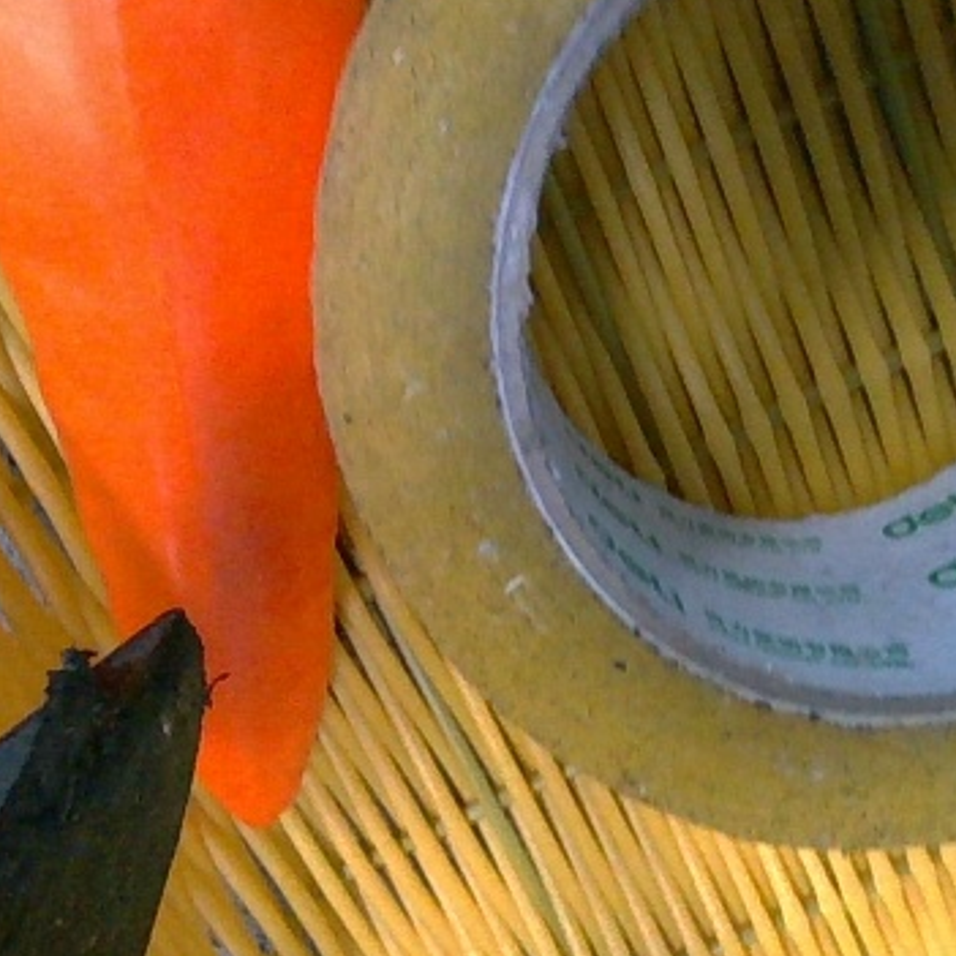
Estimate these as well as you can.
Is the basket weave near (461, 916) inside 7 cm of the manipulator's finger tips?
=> no
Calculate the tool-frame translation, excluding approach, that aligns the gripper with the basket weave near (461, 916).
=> left: 2.2 cm and down: 7.9 cm
